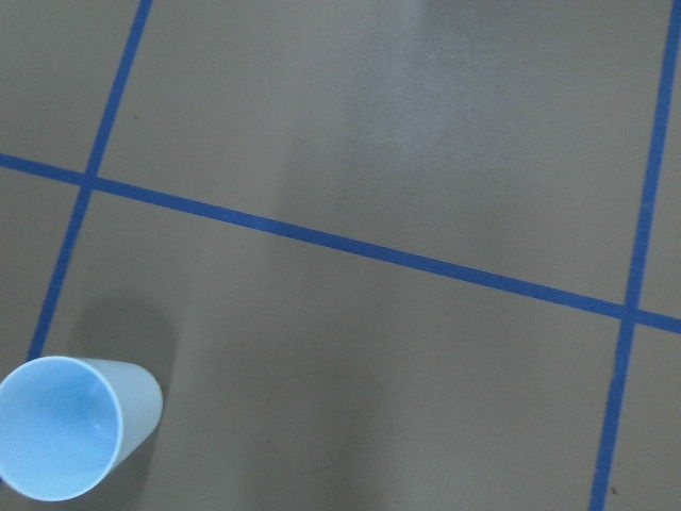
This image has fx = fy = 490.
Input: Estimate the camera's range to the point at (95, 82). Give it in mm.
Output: It's about 381 mm away.
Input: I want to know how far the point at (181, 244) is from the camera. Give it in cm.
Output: It's about 36.2 cm away.
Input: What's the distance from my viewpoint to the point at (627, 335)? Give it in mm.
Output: It's about 342 mm away.
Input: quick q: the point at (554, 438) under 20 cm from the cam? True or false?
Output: false
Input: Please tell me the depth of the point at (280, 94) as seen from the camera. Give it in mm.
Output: 373 mm, roughly.
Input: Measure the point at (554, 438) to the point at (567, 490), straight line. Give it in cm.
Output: Straight line: 3.5 cm.
